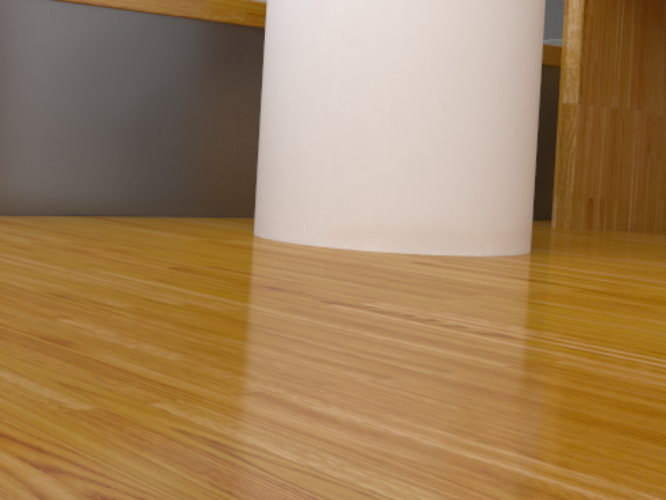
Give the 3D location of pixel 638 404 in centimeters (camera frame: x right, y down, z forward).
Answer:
(18, 9, 72)

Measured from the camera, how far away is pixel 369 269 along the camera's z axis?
55.8 inches

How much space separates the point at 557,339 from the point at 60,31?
1278mm

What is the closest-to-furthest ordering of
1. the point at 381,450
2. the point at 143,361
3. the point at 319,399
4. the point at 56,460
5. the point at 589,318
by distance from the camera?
the point at 56,460 < the point at 381,450 < the point at 319,399 < the point at 143,361 < the point at 589,318

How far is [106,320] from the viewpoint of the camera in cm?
90

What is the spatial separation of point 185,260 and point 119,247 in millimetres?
140

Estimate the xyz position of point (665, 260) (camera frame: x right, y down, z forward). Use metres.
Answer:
(0.50, 0.01, 1.84)

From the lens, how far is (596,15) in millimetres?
2505

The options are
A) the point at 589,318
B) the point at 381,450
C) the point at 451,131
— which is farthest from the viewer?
the point at 451,131

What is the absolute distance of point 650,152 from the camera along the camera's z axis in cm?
267

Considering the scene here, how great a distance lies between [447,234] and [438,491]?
1183 mm

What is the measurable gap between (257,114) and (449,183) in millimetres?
685

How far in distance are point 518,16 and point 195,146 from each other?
71cm

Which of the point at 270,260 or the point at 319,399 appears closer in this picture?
the point at 319,399

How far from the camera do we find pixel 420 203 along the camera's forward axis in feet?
5.47

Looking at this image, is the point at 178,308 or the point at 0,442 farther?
the point at 178,308

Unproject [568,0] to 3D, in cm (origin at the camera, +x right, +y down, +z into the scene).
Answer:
(49, -52, 250)

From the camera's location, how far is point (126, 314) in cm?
94

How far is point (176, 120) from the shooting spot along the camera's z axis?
84.5 inches

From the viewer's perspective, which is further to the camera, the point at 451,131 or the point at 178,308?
the point at 451,131

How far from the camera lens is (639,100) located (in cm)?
263

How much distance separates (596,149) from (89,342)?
6.25 ft

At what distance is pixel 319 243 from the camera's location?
1.70 metres
